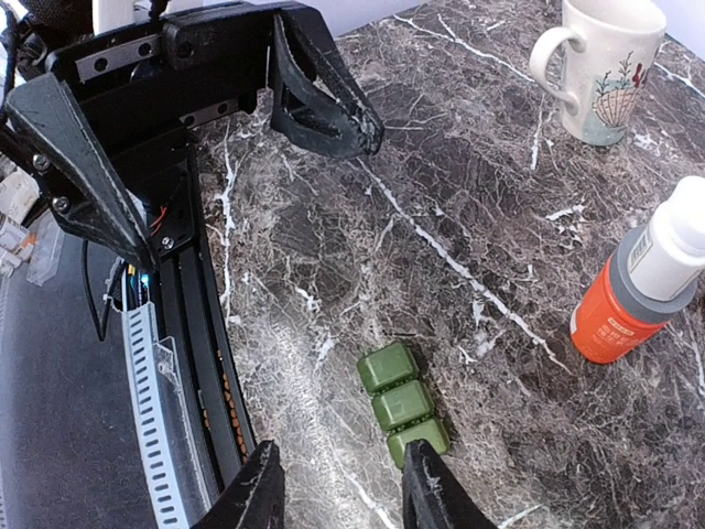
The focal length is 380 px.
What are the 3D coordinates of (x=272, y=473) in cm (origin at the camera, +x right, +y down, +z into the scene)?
(-1.8, 5.3, 8.5)

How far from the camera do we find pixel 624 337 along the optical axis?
17.3cm

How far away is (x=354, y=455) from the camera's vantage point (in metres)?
0.252

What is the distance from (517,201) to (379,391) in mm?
199

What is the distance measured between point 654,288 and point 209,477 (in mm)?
334

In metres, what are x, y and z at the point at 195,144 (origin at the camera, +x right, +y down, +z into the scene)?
(-0.201, -0.165, 0.475)

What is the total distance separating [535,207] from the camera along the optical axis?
0.295 m

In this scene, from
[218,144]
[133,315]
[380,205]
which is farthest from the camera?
[218,144]

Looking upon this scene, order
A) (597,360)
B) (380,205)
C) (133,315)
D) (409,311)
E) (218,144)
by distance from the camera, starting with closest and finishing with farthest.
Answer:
(597,360)
(409,311)
(380,205)
(133,315)
(218,144)

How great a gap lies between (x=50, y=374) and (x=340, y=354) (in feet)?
1.300

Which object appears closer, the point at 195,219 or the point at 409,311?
the point at 409,311

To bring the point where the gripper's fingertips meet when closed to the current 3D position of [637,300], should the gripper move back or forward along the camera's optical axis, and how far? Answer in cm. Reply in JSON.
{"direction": "forward", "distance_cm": 5.0}

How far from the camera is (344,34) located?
504mm

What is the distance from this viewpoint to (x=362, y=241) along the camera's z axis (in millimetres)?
330

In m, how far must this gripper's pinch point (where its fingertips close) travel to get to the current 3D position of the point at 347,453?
0.182

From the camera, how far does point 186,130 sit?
0.517 ft

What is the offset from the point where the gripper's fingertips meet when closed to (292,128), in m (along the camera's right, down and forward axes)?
(-0.024, -0.118, 0.081)

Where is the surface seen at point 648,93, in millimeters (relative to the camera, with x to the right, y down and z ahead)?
(357, -201, 307)

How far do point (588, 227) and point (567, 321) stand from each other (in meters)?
0.087

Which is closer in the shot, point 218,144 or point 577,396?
point 577,396

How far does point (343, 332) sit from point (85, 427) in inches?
12.32

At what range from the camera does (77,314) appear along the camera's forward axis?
404mm

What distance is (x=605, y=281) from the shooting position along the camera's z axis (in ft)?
0.566

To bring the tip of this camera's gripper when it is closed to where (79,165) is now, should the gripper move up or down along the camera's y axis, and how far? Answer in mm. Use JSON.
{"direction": "up", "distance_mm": 80}

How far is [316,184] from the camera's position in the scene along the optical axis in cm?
37.6

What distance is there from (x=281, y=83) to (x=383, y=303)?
18.9 centimetres
